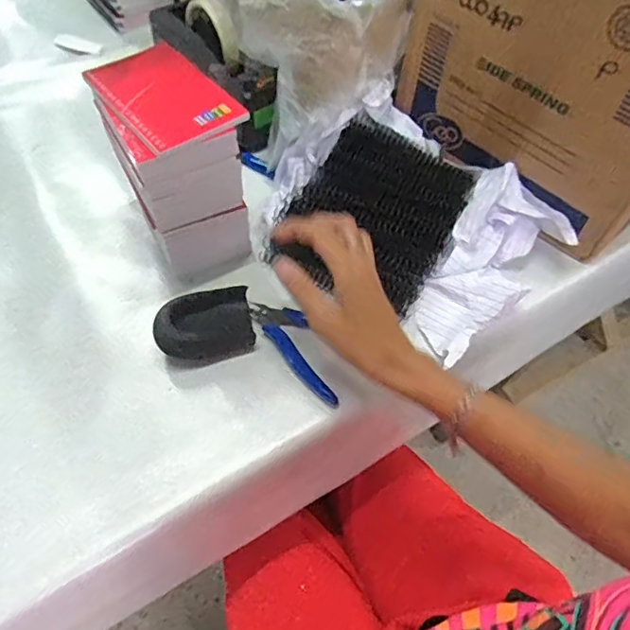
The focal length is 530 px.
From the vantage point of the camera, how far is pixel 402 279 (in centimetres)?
51.5

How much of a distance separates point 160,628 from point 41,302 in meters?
0.798

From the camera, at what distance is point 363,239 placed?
430 millimetres

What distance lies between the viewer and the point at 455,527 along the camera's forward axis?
572 millimetres

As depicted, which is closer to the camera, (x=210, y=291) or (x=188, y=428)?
(x=188, y=428)

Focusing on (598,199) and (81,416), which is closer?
(81,416)

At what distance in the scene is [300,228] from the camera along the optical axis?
0.420 metres

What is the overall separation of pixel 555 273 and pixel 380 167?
21.0cm

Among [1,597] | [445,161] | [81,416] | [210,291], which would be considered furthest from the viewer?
[445,161]

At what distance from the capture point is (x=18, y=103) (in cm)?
67.1

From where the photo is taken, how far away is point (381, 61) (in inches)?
20.93

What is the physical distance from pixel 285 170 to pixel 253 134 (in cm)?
7.9

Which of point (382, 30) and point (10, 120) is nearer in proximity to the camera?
point (382, 30)

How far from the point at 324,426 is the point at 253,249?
19.7cm

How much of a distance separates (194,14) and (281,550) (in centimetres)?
60.4

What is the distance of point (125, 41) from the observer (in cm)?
73.6

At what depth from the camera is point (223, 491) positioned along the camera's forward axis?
414 millimetres

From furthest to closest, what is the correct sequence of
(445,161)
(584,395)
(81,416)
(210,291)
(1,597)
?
1. (584,395)
2. (445,161)
3. (210,291)
4. (81,416)
5. (1,597)

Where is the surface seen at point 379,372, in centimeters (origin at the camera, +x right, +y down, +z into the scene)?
(4.8, 4.2, 39.7)

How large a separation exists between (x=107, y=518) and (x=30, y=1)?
2.615ft

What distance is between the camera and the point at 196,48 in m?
0.607

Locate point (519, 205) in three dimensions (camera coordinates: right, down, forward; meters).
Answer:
(0.199, -0.106, 0.520)

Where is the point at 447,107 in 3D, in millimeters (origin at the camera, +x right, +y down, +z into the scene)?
(140, -219, 564)
